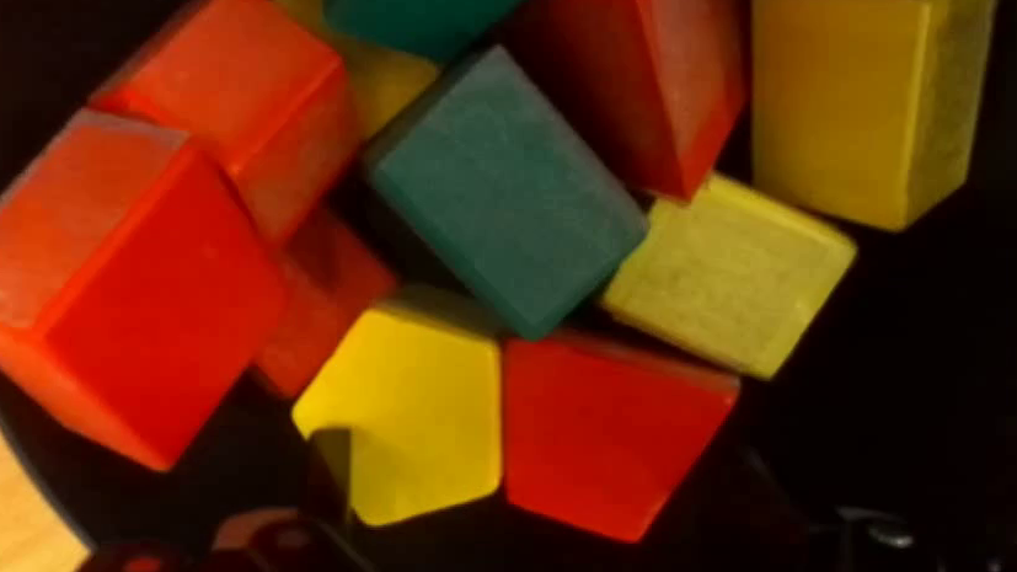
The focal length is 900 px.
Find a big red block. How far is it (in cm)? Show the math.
Position in the image: (155, 304)
Edge pixels: (12, 183), (241, 375)
Apparent span = √((241 − 12)² + (375 − 183)²) = 299 px
Physical span ≈ 4.4 cm
Depth = focal length × physical span ÷ apparent span = 900 × 4.4 ÷ 299 = 13.2 cm
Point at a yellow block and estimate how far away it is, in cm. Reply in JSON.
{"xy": [426, 415], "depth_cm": 15.3}
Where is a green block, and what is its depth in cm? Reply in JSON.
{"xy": [506, 193], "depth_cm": 13.9}
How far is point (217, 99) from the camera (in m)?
0.13
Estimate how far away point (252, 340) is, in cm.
14.6
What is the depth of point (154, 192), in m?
0.12
